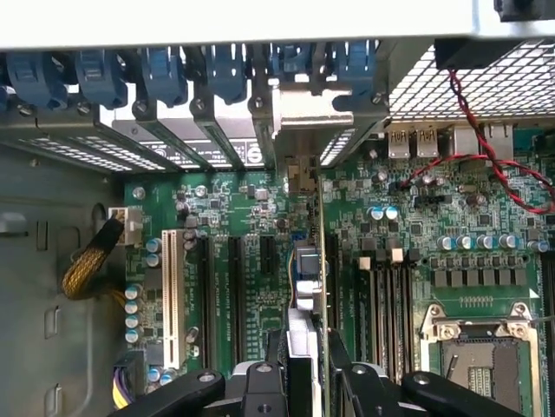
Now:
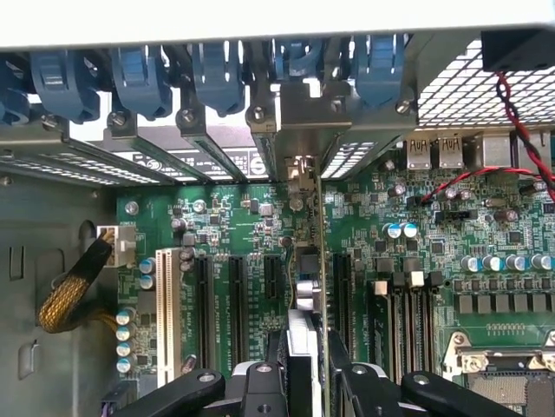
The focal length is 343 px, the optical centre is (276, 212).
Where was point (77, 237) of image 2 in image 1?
[91, 218]
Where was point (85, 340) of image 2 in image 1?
[97, 313]
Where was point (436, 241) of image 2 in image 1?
[415, 223]
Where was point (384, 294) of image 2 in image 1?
[368, 268]
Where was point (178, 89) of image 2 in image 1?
[192, 82]
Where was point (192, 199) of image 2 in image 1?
[195, 185]
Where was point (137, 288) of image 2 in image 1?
[144, 266]
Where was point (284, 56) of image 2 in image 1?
[280, 55]
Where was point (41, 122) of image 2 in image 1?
[76, 108]
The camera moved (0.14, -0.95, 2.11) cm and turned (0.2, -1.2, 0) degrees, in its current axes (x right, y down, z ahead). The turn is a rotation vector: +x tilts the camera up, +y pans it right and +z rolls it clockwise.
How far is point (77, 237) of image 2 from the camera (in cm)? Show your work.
In image 1: (91, 218)
Lens distortion: small
Corrected for the turn = (91, 218) rotated by (-0.2, 1.2, 0) degrees = (100, 219)
Shift in x = 100 − 77 = 23 px
Pixels from centre = 100 − 276 = -176 px
Depth = (focal length × move right − pixels from centre × move ahead) / shift = (343 × 0.14 − (-176) × 2.11) / 23 = (48.02 − (-371.36)) / 23 = 419.38 / 23 = 18.2 cm
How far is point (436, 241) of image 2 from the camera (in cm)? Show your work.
In image 1: (415, 223)
Lens distortion: small
Corrected for the turn = (415, 223) rotated by (-0.2, 1.2, 0) degrees = (423, 224)
Shift in y = 224 − 241 = -17 px
Pixels from centre = 224 − 212 = 12 px
Depth = (focal length × move down − pixels from centre × move ahead) / shift = (343 × (-0.95) − 12 × 2.11) / (-17) = (-325.85 − 25.32) / (-17) = -351.17 / (-17) = 20.7 cm
